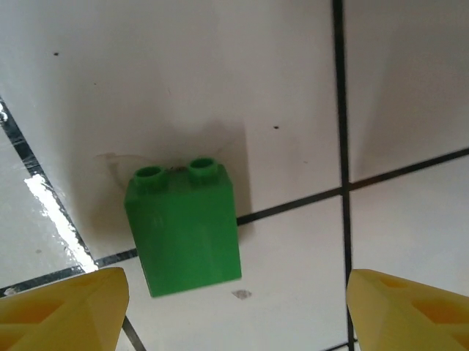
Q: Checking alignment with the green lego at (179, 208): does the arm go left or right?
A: left
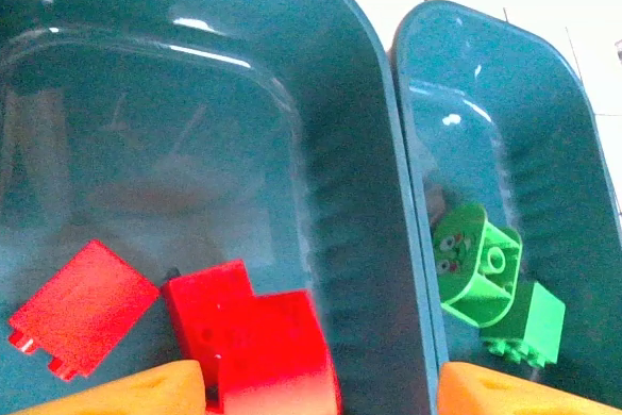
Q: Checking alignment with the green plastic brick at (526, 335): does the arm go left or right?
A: right
